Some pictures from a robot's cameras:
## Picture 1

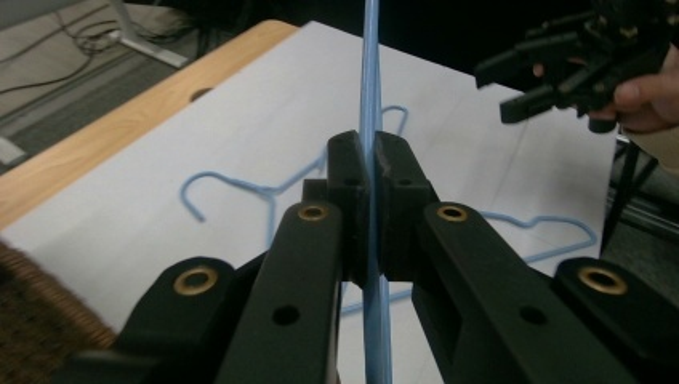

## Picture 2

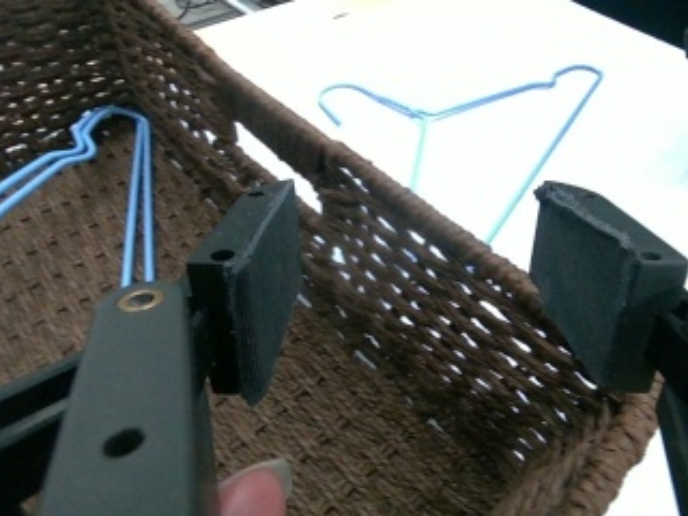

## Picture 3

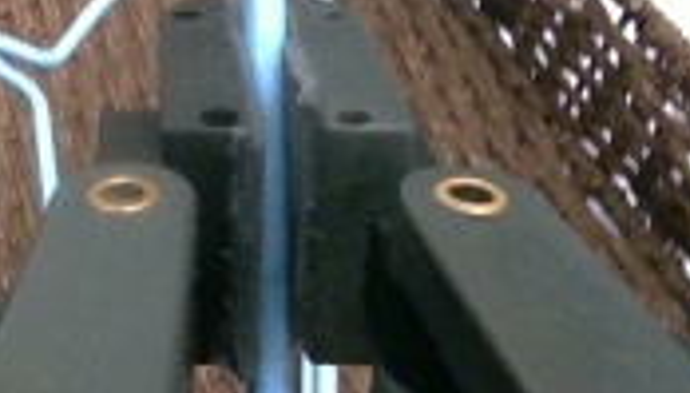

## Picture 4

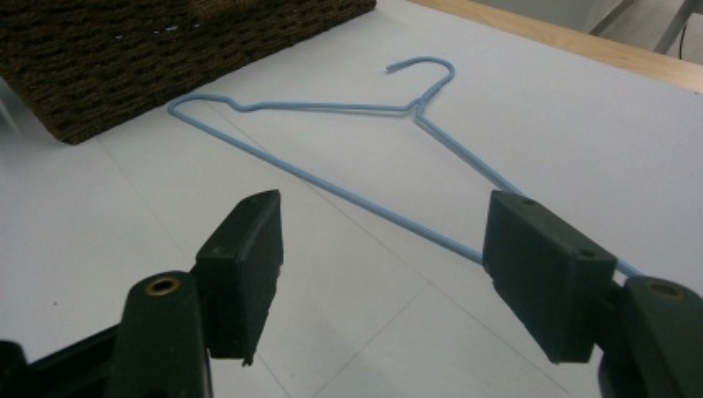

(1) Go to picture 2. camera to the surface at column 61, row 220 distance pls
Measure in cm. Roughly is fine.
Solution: 31 centimeters.
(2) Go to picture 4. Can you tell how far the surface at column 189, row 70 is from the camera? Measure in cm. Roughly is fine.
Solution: 33 centimeters.
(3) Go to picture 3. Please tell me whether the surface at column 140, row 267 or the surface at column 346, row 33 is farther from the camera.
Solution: The surface at column 346, row 33.
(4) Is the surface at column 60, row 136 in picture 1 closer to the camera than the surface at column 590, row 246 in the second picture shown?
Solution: No.
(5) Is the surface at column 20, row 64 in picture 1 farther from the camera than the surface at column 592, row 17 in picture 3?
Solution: Yes.
